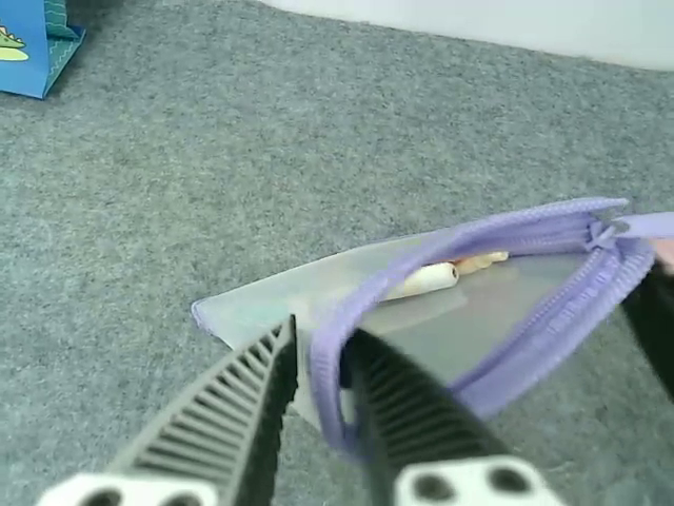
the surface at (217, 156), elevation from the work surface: 0.0 cm
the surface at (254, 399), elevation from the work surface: 19.8 cm
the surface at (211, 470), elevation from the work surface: 21.0 cm
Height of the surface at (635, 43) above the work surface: 2.1 cm
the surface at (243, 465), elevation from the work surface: 21.0 cm
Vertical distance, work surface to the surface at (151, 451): 20.8 cm
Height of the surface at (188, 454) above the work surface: 20.8 cm
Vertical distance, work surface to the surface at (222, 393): 19.8 cm
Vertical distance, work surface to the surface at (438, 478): 21.8 cm
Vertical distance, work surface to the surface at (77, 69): 0.0 cm
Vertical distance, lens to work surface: 29.7 cm
